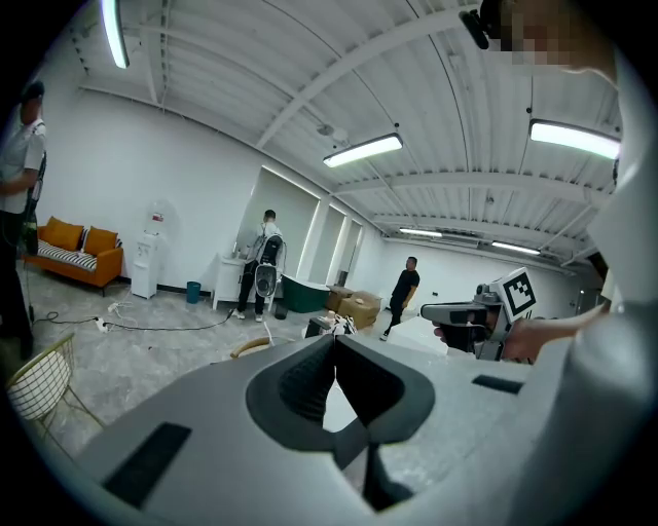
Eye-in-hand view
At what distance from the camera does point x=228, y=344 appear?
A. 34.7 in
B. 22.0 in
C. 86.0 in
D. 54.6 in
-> D
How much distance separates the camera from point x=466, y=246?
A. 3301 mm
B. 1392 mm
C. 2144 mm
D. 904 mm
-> A
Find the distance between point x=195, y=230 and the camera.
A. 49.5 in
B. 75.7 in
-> B
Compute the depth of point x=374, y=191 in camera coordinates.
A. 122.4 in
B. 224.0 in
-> A
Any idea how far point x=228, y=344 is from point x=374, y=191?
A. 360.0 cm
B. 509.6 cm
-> A
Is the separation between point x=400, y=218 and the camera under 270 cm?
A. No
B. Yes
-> A
